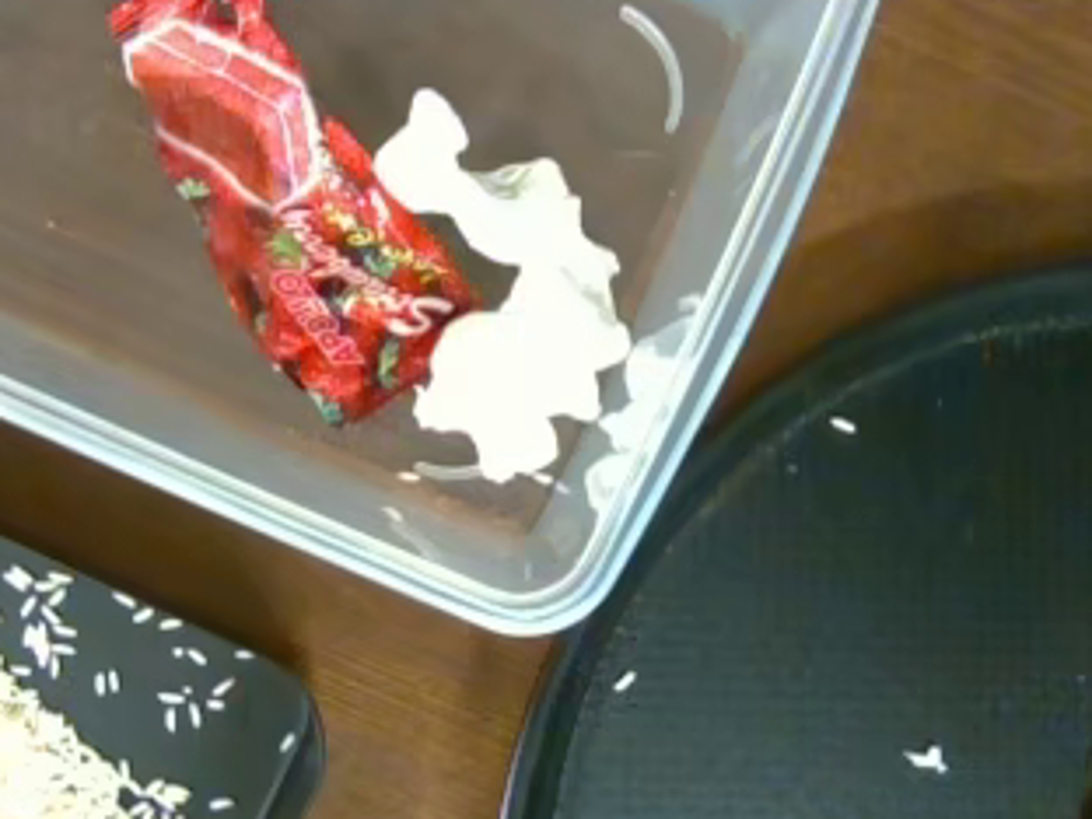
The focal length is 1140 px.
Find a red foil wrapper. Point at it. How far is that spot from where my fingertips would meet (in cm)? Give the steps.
Where the fingertips would meet: pixel (516, 814), depth ~ 9.5 cm
Red foil wrapper: pixel (341, 281), depth ~ 31.3 cm
Forward = object depth - fingertip depth = 31.3 - 9.5 = 21.8 cm
Right of the fingertips ~ -5.0 cm
Down from the fingertips ~ -7.0 cm
Total distance = sqrt(forward**2 + right**2 + down**2) = sqrt(21.8**2 + (-5.0)**2 + (-7.0)**2) = 23.4 cm
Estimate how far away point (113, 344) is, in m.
0.318
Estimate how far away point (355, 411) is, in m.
0.306
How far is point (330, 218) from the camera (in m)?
0.313
